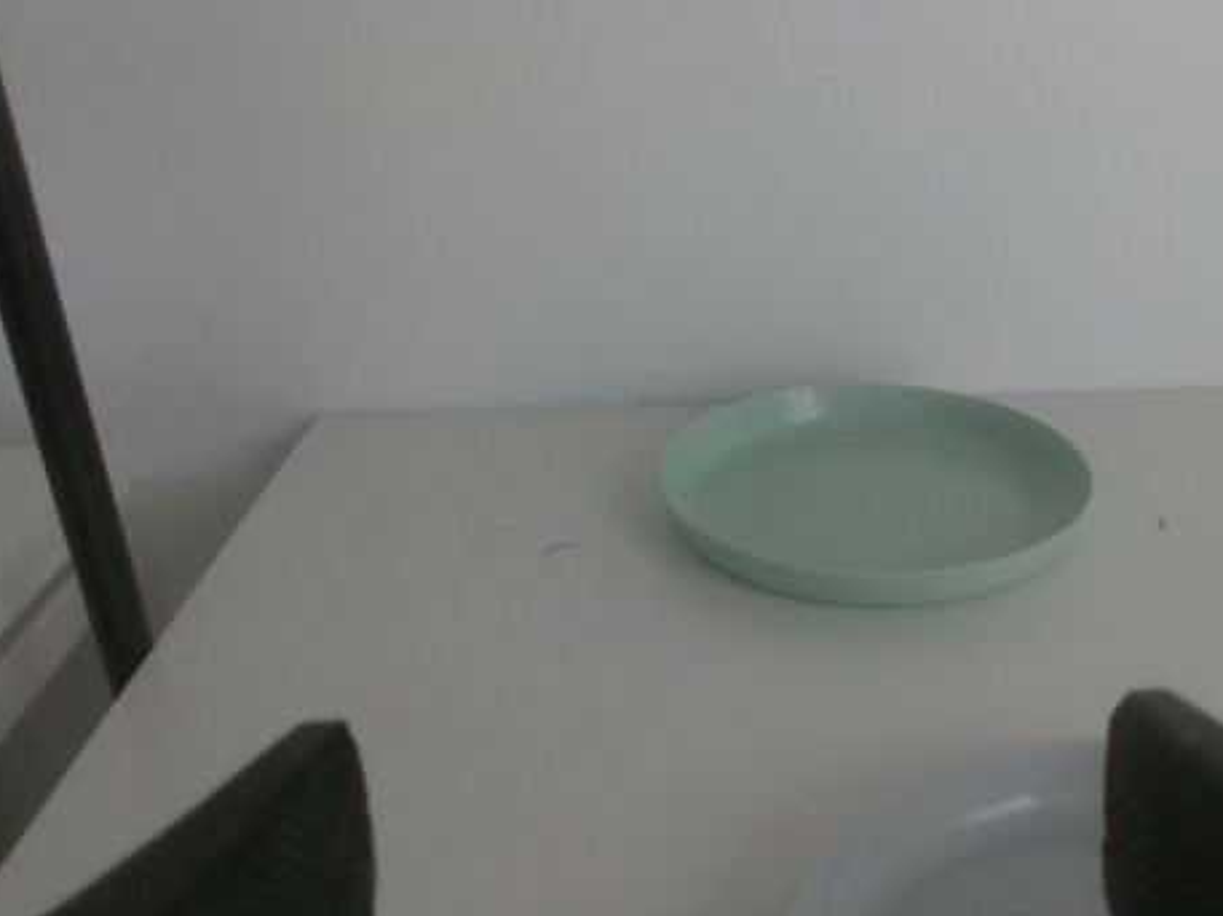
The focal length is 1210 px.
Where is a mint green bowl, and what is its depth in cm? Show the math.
Location: (865, 494)
Edges: (662, 495), (1087, 495)
Size in the image = 1087 - 662 = 425 px
Physical size ≈ 18.3 cm
Distance from the camera = focal length · physical size / size in the image = 1210 · 18.3 / 425 = 52.1 cm
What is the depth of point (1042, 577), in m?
0.49
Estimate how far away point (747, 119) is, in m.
0.59
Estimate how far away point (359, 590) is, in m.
0.49
